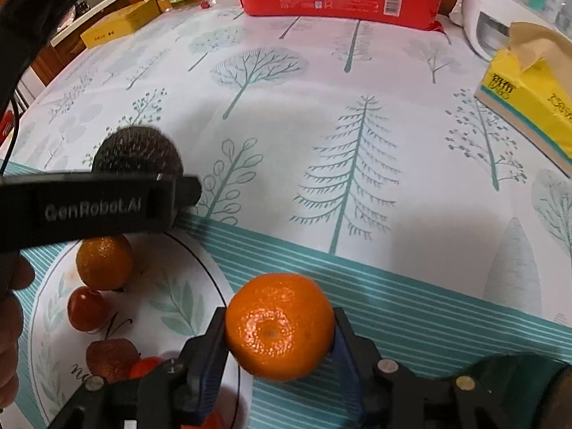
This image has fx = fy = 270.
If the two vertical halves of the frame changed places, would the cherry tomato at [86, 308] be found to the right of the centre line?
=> yes
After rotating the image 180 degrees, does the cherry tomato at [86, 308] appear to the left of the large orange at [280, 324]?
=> no
